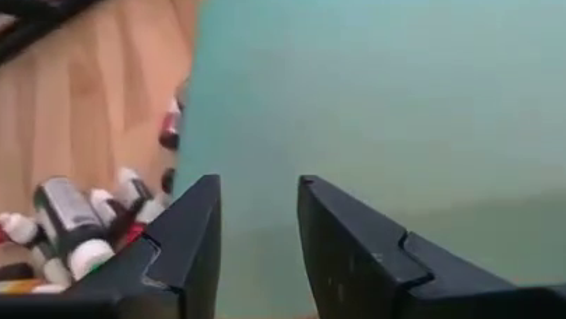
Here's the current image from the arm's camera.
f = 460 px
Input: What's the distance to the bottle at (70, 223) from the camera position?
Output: 12.1 in
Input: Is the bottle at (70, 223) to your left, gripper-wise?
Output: yes
